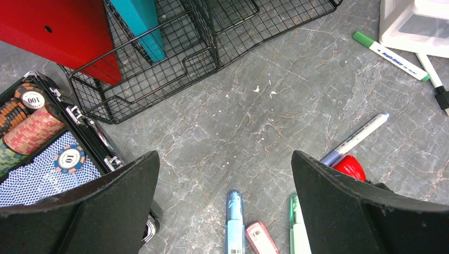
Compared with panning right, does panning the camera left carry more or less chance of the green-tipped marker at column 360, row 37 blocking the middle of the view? Less.
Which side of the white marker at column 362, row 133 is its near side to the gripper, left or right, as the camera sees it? Left.
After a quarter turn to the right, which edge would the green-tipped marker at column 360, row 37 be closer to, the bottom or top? Bottom.
